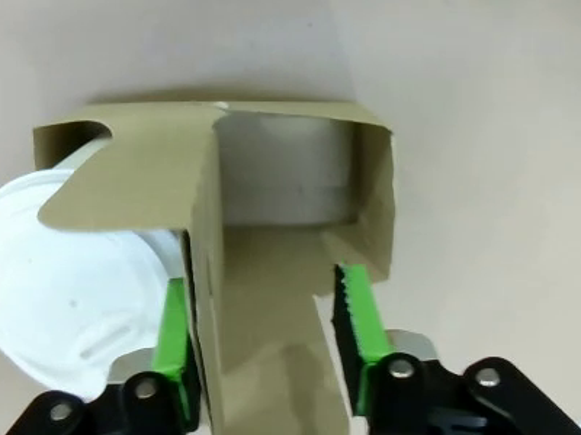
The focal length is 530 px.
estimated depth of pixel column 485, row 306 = 391 mm
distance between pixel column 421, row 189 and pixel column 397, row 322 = 103 mm
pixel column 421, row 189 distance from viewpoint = 353 mm
